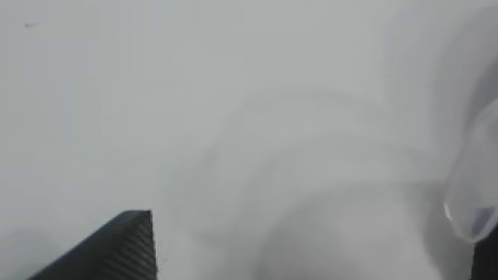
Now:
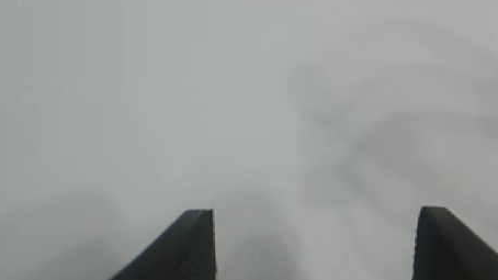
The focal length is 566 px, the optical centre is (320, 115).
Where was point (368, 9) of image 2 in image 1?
[189, 205]
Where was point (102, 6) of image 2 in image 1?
out of view
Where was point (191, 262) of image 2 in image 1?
on the gripper
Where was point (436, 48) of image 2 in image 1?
[292, 254]
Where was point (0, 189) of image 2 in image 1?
out of view
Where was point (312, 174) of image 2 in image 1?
out of view
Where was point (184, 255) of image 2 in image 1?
on the gripper
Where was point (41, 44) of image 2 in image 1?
out of view
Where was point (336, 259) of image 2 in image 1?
out of view
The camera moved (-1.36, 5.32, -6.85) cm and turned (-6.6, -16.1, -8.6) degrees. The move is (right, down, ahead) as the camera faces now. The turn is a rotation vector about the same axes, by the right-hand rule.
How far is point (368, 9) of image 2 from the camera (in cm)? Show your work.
In image 1: (189, 205)
Lens distortion: small
With the camera's turn undone = (189, 205) rotated by (6.6, 16.1, 8.6) degrees = (344, 129)
Shift in y = 129 − 9 = 120 px
Pixels from centre = 129 − 115 = 14 px
Depth = (focal length × move down − pixels from centre × move ahead) ÷ shift = (566 × 5.32 − 14 × (-6.85)) ÷ 120 = (3011.12 − (-95.9)) ÷ 120 = 3107.02 ÷ 120 = 25.9 cm
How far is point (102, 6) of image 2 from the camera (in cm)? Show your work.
In image 1: out of view, so can't triangulate
Estimated depth ≈ 26.6 cm
